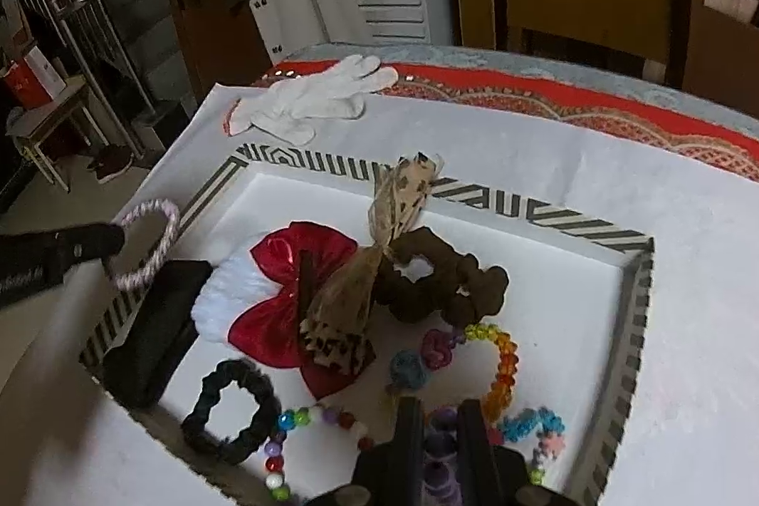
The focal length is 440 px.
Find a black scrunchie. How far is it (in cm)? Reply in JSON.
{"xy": [236, 370], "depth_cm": 24.6}
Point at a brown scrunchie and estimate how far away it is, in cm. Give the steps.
Pixel: (466, 292)
Endpoints: (422, 319), (457, 253)
Apparent span = sqrt((457 - 422)**2 + (319 - 253)**2) = 75 px
Actual span ~ 4.5 cm
Depth = focal length * actual span / apparent span = 440 * 4.5 / 75 = 26.4 cm
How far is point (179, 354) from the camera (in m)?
0.260
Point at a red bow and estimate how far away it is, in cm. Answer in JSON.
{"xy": [264, 331], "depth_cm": 23.3}
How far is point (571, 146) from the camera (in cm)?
33.9
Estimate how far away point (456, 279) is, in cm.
25.1
